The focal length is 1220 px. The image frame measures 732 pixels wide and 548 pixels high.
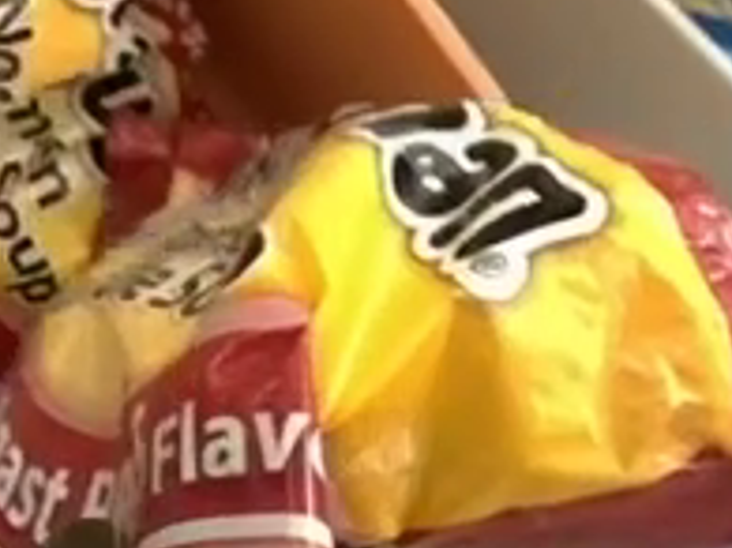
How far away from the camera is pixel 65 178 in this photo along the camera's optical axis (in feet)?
0.602

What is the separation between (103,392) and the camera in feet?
0.377

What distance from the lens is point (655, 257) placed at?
11.7 cm

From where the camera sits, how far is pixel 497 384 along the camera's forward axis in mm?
107

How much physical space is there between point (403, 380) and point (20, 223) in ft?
0.298

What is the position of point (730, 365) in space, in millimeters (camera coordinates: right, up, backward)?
(31, -8, -116)

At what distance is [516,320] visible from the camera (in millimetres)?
108

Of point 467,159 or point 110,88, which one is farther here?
point 110,88

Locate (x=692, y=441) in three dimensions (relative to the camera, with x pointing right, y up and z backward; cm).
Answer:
(2.7, -1.5, -11.2)

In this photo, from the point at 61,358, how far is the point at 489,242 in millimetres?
43

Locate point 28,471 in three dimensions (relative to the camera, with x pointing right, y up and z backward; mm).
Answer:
(-33, -19, -114)

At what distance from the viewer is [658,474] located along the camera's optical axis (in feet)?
0.364

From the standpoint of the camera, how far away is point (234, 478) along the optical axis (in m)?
0.087

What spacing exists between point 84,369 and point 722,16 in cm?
14.2

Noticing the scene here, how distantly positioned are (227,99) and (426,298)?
0.112m

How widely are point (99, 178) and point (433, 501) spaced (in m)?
0.098

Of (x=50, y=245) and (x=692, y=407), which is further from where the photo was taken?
(x=50, y=245)

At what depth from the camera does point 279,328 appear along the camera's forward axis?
100 mm

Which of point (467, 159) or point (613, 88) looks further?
point (613, 88)

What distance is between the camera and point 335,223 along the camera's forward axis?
0.366 feet
